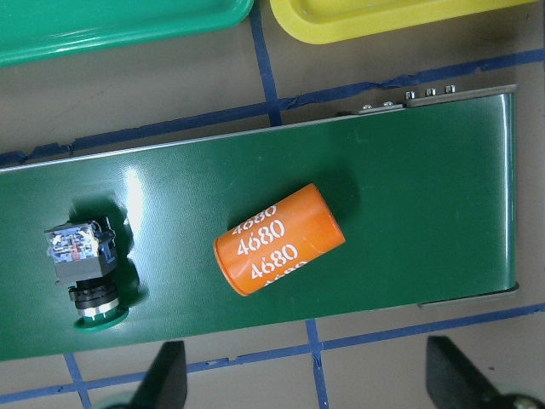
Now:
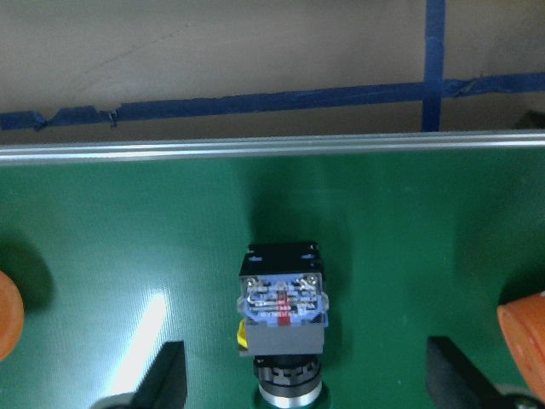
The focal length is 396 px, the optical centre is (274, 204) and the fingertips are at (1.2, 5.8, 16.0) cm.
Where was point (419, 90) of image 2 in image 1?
[264, 107]
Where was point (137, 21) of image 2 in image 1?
[80, 86]
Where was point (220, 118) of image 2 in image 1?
[140, 140]
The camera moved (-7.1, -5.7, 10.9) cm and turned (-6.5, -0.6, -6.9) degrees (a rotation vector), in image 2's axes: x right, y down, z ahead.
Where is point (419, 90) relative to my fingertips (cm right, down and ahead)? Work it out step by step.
In image 1: (264, 107)
Lens distortion: small
With the camera's turn undone = (264, 107) rotated by (6.5, 0.6, 6.9) degrees = (283, 58)
Parallax in x = 283 - 419 = -136 px
Pixels from centre = 283 - 274 = 9 px
Depth = (focal length * move right - pixels from centre * move ahead) / parallax = (396 * (-7.1) - 9 * 10.9) / (-136) = (-2811.6 - 98.1) / (-136) = -2909.7 / (-136) = 21.4 cm
Right of the camera = (x - centre x) * depth / focal length = (419 - 274) * 21.4 / 396 = 7.8 cm
Down from the camera = (y - centre y) * depth / focal length = (90 - 204) * 21.4 / 396 = -6.2 cm
From the fingertips = (right, down, depth) - fingertips = (7.8, -6.2, 21.4) - (1.2, 5.8, 16.0) = (6.6, -12.0, 5.4) cm
Between the fingers? no
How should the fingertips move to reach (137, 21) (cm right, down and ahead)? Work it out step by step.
In image 1: (80, 86)
Lens distortion: small
With the camera's turn undone = (80, 86) rotated by (6.5, 0.6, 6.9) degrees = (95, 12)
Parallax in x = 95 - 137 = -42 px
Pixels from centre = 95 - 274 = -179 px
Depth = (focal length * move right - pixels from centre * move ahead) / parallax = (396 * (-7.1) - (-179) * 10.9) / (-42) = (-2811.6 - (-1951.1)) / (-42) = -860.5 / (-42) = 20.5 cm
Right of the camera = (x - centre x) * depth / focal length = (137 - 274) * 20.5 / 396 = -7.1 cm
Down from the camera = (y - centre y) * depth / focal length = (21 - 204) * 20.5 / 396 = -9.5 cm
From the fingertips = (right, down, depth) - fingertips = (-7.1, -9.5, 20.5) - (1.2, 5.8, 16.0) = (-8.3, -15.3, 4.5) cm
Between the fingers? no
